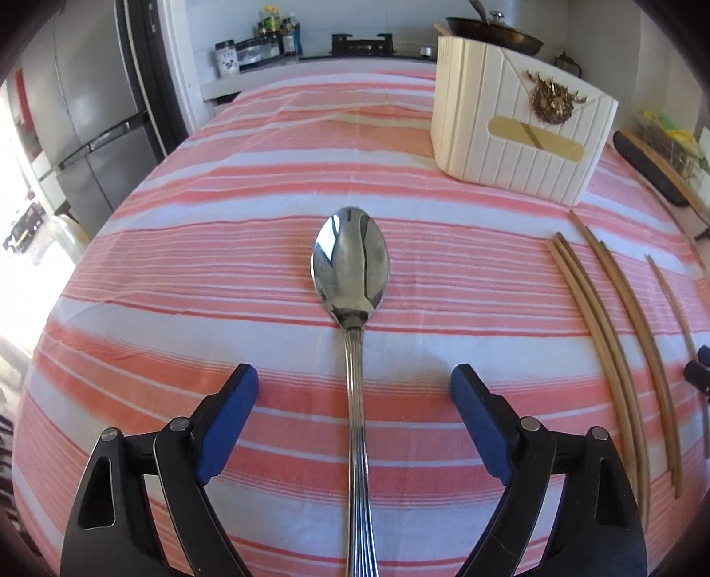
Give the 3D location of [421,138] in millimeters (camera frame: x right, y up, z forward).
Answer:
(75, 169, 258)

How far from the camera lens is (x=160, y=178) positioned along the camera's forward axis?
255 mm

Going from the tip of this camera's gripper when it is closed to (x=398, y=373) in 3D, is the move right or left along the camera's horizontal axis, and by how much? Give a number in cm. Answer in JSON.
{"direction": "right", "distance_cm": 2.0}

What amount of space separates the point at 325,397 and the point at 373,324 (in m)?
0.042

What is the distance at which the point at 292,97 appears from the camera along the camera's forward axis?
15.49 inches

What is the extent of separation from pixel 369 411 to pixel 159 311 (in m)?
0.136

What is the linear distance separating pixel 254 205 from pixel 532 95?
23.0 centimetres

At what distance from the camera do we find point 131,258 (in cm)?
17.1

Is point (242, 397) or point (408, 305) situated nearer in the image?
point (242, 397)

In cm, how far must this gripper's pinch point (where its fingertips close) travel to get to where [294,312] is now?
3.9

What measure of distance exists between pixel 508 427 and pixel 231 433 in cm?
9.1

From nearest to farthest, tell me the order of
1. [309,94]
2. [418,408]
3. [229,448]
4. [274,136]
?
[229,448] < [418,408] < [274,136] < [309,94]

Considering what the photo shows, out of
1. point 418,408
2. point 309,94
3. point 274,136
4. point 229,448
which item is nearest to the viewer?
point 229,448

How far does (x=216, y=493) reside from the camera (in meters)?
0.083

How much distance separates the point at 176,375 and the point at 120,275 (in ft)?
0.386

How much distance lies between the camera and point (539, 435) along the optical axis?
59 millimetres

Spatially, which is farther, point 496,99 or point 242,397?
point 496,99

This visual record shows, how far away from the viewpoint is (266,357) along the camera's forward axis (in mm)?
123

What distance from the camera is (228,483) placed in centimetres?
8.7

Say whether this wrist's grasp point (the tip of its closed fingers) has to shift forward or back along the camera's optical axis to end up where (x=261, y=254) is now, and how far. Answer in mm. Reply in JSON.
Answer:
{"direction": "forward", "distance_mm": 31}

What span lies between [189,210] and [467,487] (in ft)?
0.877

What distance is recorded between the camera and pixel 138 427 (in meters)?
0.097

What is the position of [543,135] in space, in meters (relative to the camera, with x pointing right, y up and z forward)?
(0.151, 0.126, 0.150)

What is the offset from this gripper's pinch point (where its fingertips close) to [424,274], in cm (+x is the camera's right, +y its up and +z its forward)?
(4.0, 4.5, 1.8)

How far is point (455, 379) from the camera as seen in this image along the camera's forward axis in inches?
4.11

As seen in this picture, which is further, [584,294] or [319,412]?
[584,294]

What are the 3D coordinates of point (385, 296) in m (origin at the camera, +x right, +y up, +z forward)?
(0.017, -0.002, 0.141)
